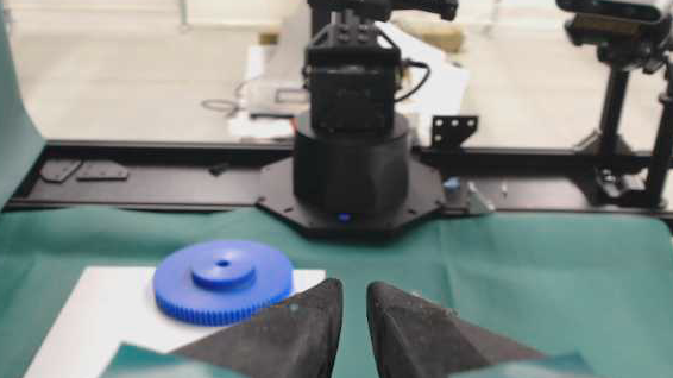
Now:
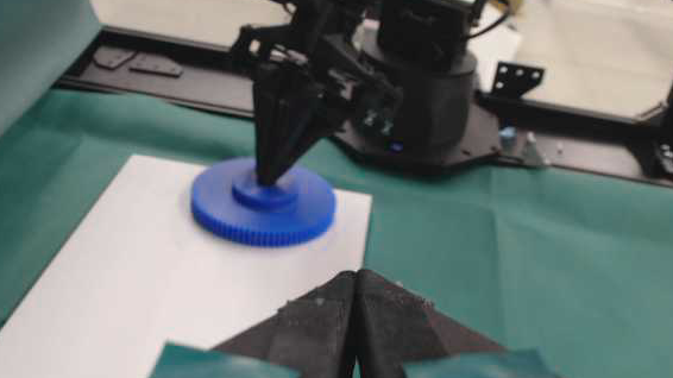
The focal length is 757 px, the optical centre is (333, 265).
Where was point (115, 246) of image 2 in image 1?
[78, 363]
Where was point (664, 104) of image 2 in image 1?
[597, 131]
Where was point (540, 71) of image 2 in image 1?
[474, 119]
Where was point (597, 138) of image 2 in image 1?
[539, 174]
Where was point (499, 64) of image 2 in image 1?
[434, 118]
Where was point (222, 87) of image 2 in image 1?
[170, 182]
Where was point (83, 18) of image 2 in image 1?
[25, 136]
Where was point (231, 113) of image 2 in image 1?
[183, 209]
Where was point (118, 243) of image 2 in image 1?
[80, 359]
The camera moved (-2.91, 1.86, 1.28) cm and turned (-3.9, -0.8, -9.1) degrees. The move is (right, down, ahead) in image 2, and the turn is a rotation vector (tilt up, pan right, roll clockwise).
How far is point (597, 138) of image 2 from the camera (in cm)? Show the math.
Match in image 1: (539, 174)
Lens distortion: small
With the camera's turn undone = (539, 174) rotated by (3.9, 0.8, 9.1) degrees = (568, 156)
Parallax in x = 568 − 597 = -29 px
Pixels from centre = 568 − 333 = 235 px
Depth = (focal length × move right − pixels from centre × move ahead) ÷ parallax = (757 × (-2.91) − 235 × 1.28) ÷ (-29) = (-2202.87 − 300.8) ÷ (-29) = -2503.67 ÷ (-29) = 86.3 cm
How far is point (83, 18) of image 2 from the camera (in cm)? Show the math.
Match in image 1: (25, 136)
Lens distortion: small
With the camera's turn undone = (25, 136) rotated by (3.9, 0.8, 9.1) degrees = (61, 36)
Parallax in x = 61 − 83 = -22 px
Pixels from centre = 61 − 333 = -272 px
Depth = (focal length × move right − pixels from centre × move ahead) ÷ parallax = (757 × (-2.91) − (-272) × 1.28) ÷ (-22) = (-2202.87 − (-348.16)) ÷ (-22) = -1854.71 ÷ (-22) = 84.3 cm
